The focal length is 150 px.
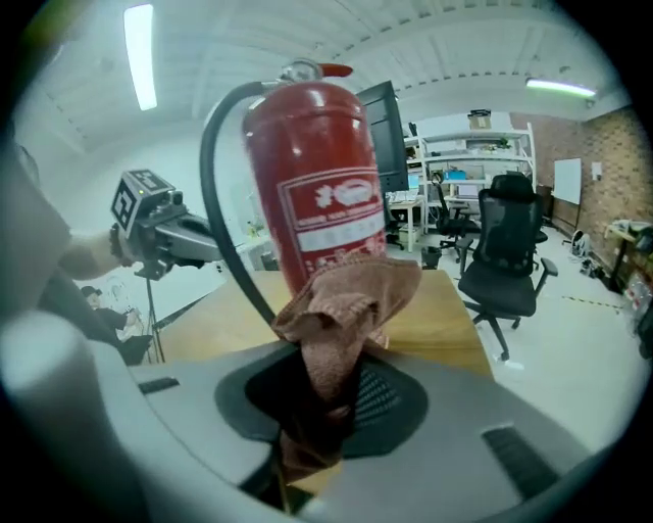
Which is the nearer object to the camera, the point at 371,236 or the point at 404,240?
the point at 371,236

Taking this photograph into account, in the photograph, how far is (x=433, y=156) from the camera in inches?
85.68

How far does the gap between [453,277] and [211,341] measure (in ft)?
6.817

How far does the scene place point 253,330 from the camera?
1.322ft

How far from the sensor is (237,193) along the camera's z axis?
1.877 m

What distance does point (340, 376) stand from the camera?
0.262ft

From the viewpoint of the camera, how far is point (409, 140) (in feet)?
7.091

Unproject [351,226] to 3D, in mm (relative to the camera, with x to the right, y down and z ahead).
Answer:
(20, -25, 114)

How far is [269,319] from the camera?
0.507 ft

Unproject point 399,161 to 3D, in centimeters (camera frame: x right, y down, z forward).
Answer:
(43.1, -56.0, 75.4)

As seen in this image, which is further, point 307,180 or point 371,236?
point 371,236

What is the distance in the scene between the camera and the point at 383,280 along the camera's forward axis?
96mm

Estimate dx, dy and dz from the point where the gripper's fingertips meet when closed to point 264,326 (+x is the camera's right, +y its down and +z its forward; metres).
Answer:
(-0.168, 0.144, 0.307)

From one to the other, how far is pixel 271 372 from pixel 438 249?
2004 millimetres

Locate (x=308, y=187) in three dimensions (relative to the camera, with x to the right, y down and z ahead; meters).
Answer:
(-0.011, -0.049, 0.099)

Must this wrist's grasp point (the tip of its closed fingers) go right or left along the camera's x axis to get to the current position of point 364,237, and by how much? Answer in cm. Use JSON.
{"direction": "right", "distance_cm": 3.9}

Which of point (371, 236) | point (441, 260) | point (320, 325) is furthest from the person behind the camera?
point (441, 260)

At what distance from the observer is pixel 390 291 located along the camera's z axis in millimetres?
97

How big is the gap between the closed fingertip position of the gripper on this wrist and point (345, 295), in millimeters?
40

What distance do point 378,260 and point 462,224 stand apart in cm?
224.6

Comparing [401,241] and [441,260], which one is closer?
[441,260]

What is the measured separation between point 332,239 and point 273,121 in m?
0.095

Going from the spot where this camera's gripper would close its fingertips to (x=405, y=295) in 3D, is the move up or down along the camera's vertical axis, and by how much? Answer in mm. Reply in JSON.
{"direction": "up", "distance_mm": 27}

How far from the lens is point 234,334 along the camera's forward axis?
1.298 ft

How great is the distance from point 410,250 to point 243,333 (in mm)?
2369

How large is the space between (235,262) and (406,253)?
244.5 centimetres

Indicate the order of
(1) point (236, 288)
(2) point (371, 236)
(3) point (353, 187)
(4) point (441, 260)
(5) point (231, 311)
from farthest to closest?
(4) point (441, 260) > (1) point (236, 288) > (5) point (231, 311) > (2) point (371, 236) > (3) point (353, 187)
